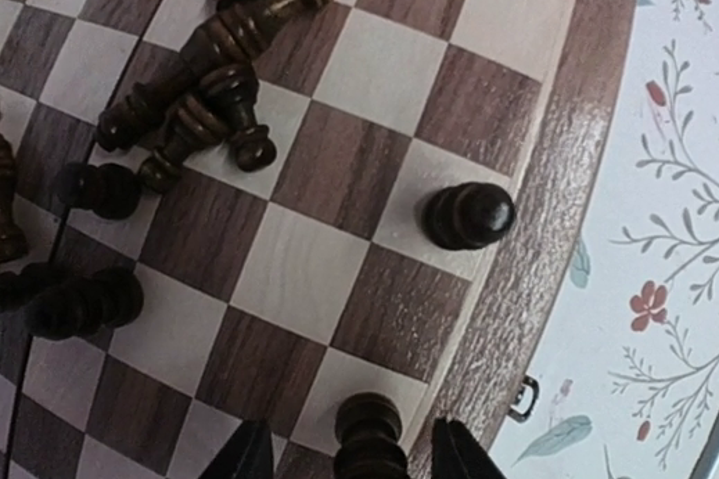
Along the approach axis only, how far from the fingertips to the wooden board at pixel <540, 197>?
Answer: 5.1 cm
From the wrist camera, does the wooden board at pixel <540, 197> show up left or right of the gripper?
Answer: right
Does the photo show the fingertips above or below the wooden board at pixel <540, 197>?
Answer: below
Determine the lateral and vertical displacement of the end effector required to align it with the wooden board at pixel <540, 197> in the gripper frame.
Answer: 5.3 cm to the right, 3.5 cm up
